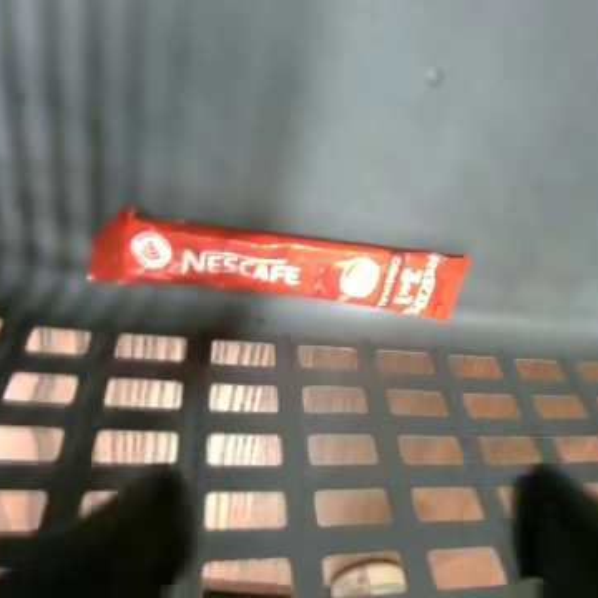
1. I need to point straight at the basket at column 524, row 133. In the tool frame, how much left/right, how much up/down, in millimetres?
66 mm right; 38 mm up.
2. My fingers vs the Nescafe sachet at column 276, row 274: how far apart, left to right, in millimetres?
34 mm left.
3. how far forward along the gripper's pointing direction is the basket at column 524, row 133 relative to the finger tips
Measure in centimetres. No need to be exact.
About 15 cm.
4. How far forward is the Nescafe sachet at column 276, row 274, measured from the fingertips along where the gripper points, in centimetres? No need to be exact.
About 14 cm.
